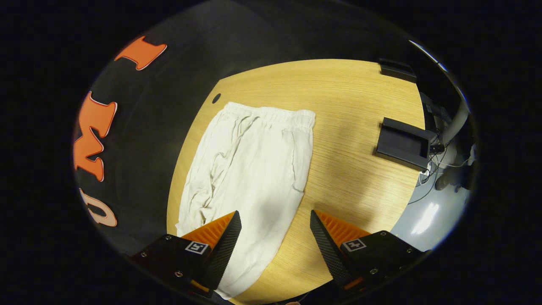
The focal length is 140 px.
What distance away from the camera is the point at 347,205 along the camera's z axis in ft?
0.452

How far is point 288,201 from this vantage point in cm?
18.1

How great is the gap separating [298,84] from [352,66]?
0.133m

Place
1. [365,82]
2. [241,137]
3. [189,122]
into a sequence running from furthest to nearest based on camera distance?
1. [189,122]
2. [241,137]
3. [365,82]

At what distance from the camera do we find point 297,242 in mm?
155

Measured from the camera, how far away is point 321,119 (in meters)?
0.195

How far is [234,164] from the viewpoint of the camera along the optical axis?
0.870ft

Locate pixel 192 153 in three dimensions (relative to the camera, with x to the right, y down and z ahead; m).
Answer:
(-0.296, -0.010, 0.448)

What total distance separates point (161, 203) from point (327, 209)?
31.74 inches

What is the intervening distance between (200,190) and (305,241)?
27.9 cm

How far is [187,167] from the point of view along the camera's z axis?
0.445 metres

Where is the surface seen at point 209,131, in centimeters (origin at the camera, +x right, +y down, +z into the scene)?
(-18.7, -8.4, 36.9)

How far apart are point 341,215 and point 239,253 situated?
0.202 meters

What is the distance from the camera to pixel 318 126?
195mm

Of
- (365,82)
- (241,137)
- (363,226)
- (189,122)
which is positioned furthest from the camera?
(189,122)

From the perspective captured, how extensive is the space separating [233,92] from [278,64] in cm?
19.2

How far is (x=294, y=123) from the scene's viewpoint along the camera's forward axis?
21.7cm

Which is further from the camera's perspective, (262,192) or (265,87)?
(265,87)

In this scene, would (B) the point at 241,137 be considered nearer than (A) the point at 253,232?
No

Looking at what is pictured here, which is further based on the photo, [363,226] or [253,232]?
[253,232]

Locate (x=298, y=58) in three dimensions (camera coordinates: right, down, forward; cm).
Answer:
(15.5, -64.3, 58.2)

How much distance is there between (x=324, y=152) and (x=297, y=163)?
43mm

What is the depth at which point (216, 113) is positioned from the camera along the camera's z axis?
0.433 m
